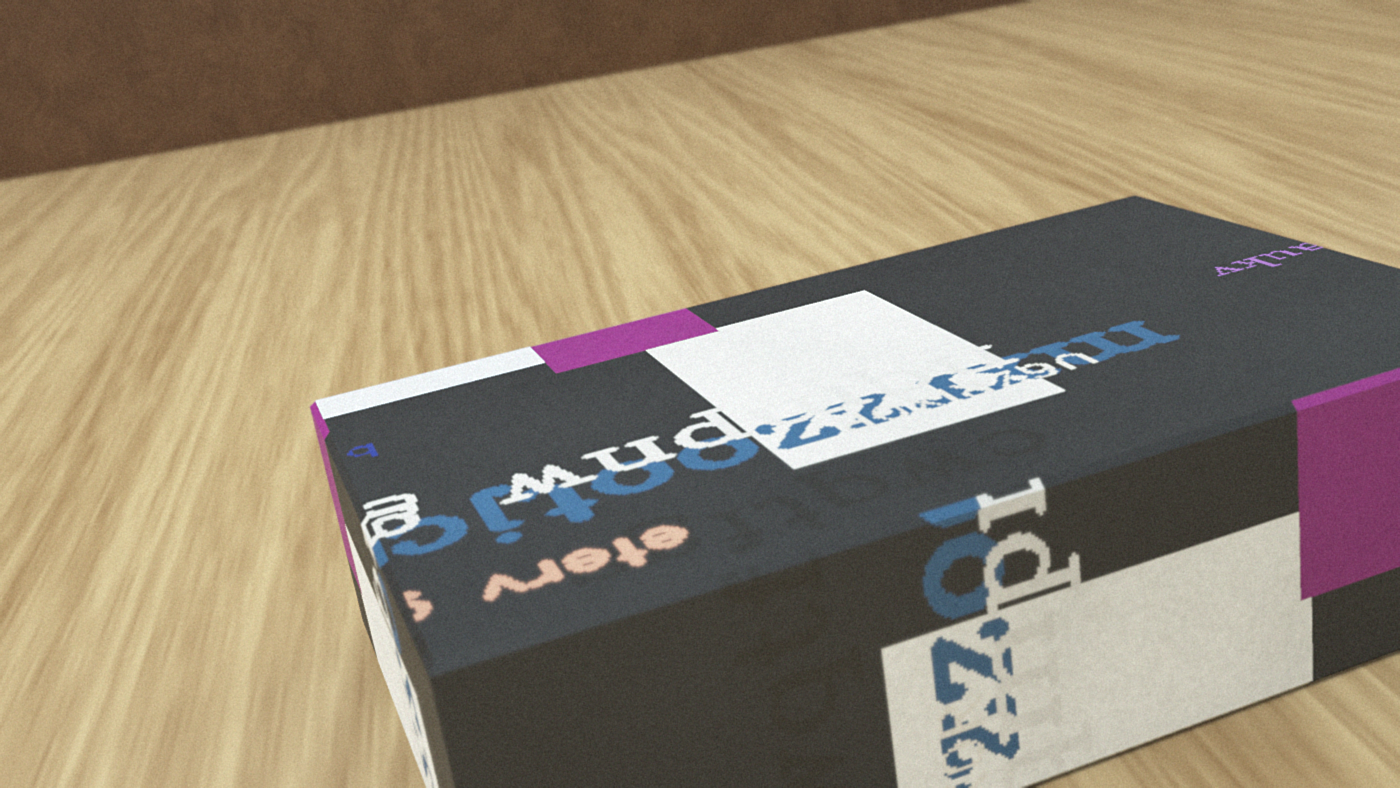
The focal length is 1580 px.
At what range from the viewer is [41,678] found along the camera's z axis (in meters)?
0.20

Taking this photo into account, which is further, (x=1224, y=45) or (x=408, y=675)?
(x=1224, y=45)

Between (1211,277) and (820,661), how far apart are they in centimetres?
7.9

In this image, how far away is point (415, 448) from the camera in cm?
17.2

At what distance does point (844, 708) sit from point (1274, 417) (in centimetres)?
4.9

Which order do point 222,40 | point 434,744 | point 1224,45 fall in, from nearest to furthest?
point 434,744, point 1224,45, point 222,40

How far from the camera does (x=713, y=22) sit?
62.2 cm

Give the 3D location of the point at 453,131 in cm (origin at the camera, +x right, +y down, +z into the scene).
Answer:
(-8.6, -9.2, 55.1)

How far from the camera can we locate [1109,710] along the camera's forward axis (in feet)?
0.50

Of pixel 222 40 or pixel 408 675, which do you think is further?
pixel 222 40

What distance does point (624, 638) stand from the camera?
0.429ft

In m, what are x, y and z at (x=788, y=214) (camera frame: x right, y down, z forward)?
(0.021, -0.042, 0.373)

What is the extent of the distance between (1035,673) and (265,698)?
0.310 ft

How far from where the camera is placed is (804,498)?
0.476 ft

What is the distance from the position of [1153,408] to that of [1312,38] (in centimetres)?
37.5

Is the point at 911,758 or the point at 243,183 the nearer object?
the point at 911,758

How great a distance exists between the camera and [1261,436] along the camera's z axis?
0.488 ft

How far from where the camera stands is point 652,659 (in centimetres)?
13.2

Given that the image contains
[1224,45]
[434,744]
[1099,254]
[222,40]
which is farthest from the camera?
[222,40]

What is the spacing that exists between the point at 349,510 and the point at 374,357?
0.486 feet

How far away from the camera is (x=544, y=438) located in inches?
6.67

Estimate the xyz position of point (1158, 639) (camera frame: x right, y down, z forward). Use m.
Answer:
(0.044, 0.023, 0.151)

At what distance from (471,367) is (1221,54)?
353 millimetres
